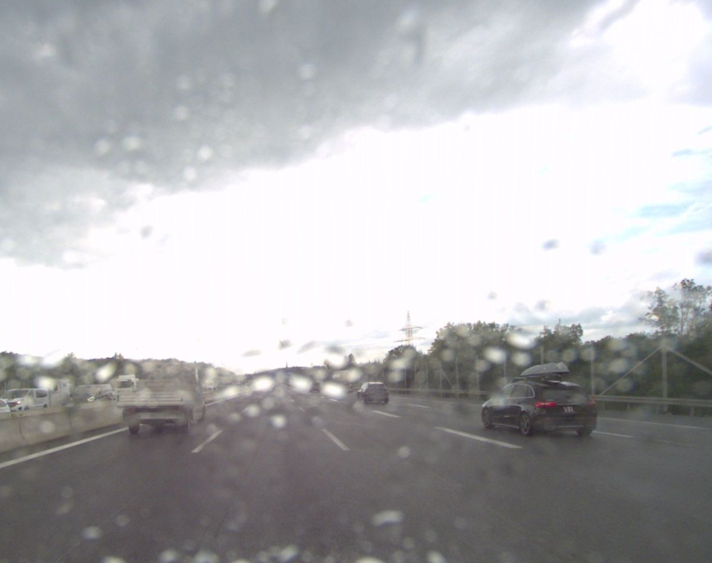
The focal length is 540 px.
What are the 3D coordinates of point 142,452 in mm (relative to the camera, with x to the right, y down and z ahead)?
(-4830, 3733, 11150)

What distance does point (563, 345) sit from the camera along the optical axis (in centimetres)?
8449

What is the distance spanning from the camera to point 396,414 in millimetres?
25363

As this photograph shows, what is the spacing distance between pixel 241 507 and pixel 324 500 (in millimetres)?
1108

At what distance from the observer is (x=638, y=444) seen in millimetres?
12791

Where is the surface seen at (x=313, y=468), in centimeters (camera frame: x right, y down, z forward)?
(-77, 319, 900)

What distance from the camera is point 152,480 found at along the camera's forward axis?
7682mm

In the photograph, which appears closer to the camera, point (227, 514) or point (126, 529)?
point (126, 529)

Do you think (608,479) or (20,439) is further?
(20,439)

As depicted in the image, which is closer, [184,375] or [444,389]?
[184,375]

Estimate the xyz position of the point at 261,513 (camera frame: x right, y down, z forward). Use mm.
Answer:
(-1086, 2579, 5736)

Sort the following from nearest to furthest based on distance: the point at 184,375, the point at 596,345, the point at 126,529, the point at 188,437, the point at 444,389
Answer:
the point at 126,529
the point at 188,437
the point at 184,375
the point at 596,345
the point at 444,389

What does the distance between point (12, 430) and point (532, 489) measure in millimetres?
12120

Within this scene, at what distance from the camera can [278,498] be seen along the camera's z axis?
6.54 metres

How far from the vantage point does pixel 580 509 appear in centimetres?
623

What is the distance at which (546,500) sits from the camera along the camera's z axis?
266 inches

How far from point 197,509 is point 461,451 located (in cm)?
718

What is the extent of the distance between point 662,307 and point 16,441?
90.7 meters

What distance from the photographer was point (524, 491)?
7.30 metres

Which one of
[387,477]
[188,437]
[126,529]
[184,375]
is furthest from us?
[184,375]

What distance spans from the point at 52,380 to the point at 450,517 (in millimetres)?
42479

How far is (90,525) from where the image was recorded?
5027 millimetres

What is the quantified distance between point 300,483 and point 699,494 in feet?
17.0
